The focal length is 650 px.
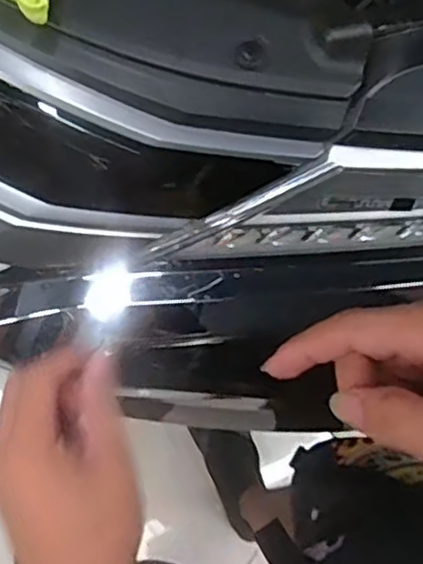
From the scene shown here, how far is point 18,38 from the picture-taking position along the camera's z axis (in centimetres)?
36.4

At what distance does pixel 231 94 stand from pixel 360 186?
0.09 m

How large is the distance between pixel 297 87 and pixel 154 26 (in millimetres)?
92

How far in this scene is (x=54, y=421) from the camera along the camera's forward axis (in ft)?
1.20

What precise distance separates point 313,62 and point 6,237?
0.25 meters

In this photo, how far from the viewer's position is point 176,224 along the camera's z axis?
43.6cm

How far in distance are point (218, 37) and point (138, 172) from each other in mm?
106

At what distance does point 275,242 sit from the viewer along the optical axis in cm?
45.4

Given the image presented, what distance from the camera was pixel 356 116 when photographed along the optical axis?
1.245 ft

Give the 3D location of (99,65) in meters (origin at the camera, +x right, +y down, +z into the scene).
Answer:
(-0.066, -0.130, 0.374)

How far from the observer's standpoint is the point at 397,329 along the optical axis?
30.3 centimetres

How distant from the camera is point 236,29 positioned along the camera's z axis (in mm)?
371

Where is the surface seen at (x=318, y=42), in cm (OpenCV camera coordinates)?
(6.2, -13.8, 37.1)

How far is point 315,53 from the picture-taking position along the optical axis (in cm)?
37.1

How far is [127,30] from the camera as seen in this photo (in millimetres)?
373

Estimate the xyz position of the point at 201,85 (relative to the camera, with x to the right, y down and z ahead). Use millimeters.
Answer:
(-5, -117, 378)
